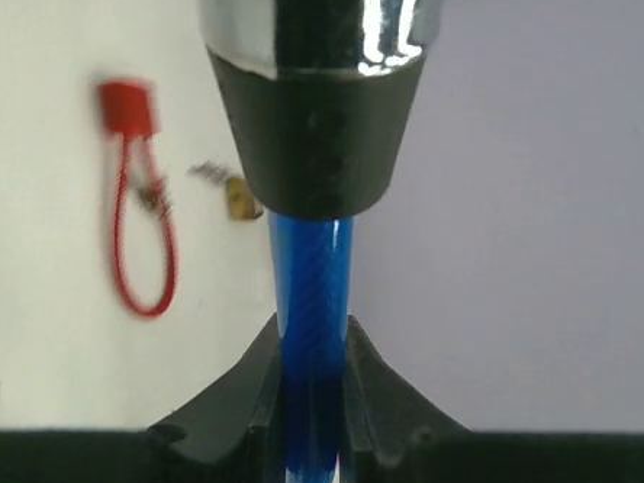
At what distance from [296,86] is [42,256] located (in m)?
0.24

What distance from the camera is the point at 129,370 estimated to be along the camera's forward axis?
12.27 inches

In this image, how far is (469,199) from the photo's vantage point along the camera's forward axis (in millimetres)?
749

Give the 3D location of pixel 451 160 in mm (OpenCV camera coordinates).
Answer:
(174, -108, 757)

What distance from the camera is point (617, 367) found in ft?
2.25

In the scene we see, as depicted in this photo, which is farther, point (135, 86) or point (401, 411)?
point (135, 86)

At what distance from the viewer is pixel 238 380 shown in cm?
9.7

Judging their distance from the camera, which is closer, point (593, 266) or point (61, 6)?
point (61, 6)

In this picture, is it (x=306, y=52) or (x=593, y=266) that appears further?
(x=593, y=266)

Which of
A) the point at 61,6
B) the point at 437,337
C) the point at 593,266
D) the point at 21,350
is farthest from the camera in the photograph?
the point at 437,337

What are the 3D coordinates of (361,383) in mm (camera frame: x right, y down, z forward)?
(7, 24, 96)

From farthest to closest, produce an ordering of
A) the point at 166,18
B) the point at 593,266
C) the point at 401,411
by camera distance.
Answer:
1. the point at 593,266
2. the point at 166,18
3. the point at 401,411

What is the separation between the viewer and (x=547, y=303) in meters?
0.71

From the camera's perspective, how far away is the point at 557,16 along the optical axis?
2.342 ft

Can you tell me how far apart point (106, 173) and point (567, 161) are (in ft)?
1.91

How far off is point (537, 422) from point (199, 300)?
527 millimetres

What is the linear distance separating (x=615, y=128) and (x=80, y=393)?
0.67m

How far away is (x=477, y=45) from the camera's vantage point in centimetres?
74.7

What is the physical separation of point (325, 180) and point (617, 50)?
74.8cm

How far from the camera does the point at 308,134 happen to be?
72 millimetres

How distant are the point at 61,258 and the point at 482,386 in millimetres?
602

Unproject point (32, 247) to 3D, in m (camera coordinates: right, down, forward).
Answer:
(-0.136, 0.003, 0.265)

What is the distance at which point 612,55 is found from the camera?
69.3 centimetres
